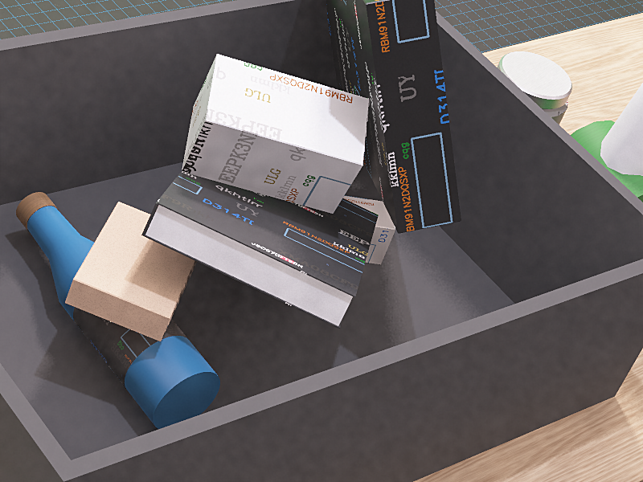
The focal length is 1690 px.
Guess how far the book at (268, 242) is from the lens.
1.25 m

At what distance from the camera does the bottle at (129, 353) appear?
1.26 m

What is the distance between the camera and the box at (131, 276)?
1.26 m

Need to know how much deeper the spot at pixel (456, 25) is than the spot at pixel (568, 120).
1.95 m

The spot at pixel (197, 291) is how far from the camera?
1.40 m

